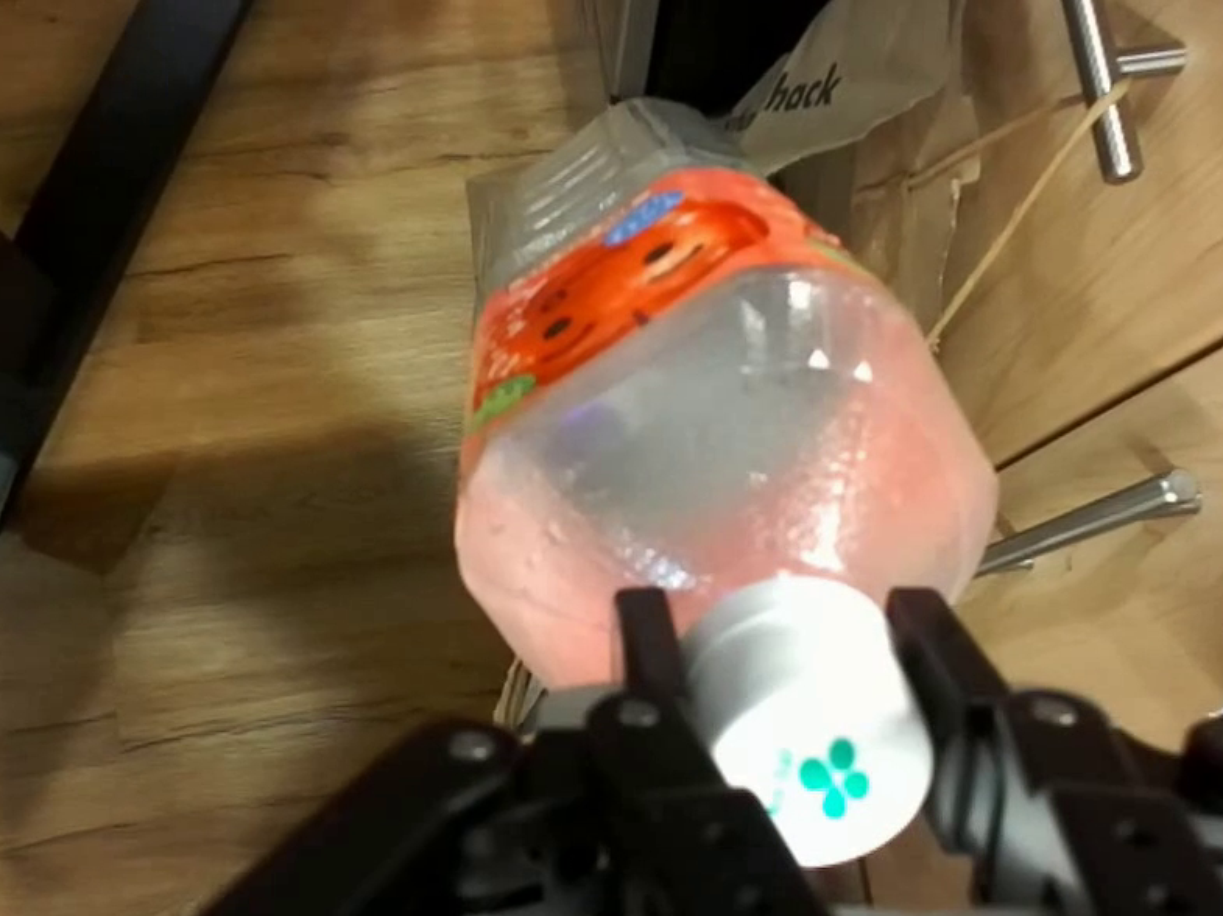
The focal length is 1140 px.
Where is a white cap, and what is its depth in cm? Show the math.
Pixel: (804, 711)
Edges: (757, 583), (859, 856)
Size in pixels = sqrt((859 - 757)^2 + (856 - 583)^2) = 291 px
Real size: about 3.9 cm
Depth = focal length * real size / size in pixels = 1140 * 3.9 / 291 = 15.3 cm
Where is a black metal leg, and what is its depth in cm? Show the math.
Pixel: (92, 207)
Edges: (16, 237), (117, 285)
Size in pixels = sqrt((117 - 16)^2 + (285 - 237)^2) = 112 px
Real size: about 8.5 cm
Depth = focal length * real size / size in pixels = 1140 * 8.5 / 112 = 86.5 cm
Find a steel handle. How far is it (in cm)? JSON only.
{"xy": [1166, 496], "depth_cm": 35.5}
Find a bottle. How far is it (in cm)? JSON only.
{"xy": [722, 454], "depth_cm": 18.1}
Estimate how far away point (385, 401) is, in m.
0.98
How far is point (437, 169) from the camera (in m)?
1.01
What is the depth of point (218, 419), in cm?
96.9
